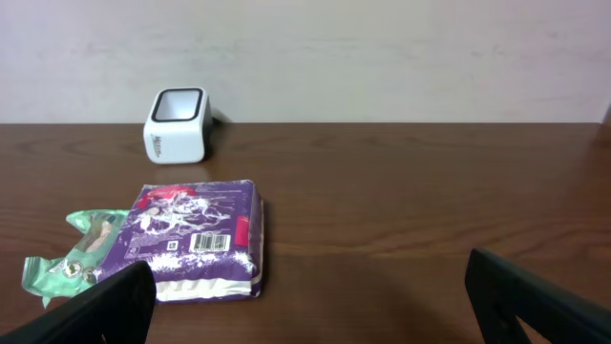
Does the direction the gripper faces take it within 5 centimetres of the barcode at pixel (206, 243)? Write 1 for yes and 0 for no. 0
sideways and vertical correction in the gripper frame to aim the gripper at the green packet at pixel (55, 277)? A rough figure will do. To line the gripper up with the green packet at pixel (55, 277) in its own frame, it should move 20 centimetres to the left and 11 centimetres down.
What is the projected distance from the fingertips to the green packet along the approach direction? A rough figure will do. Looks like 12 centimetres.
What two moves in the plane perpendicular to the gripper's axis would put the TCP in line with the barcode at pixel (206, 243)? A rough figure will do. The sideways and vertical offset from the gripper's axis to the barcode at pixel (206, 243) is 8 centimetres to the left and 9 centimetres down.
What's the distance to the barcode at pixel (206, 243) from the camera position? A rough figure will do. The barcode at pixel (206, 243) sits about 25 centimetres away.
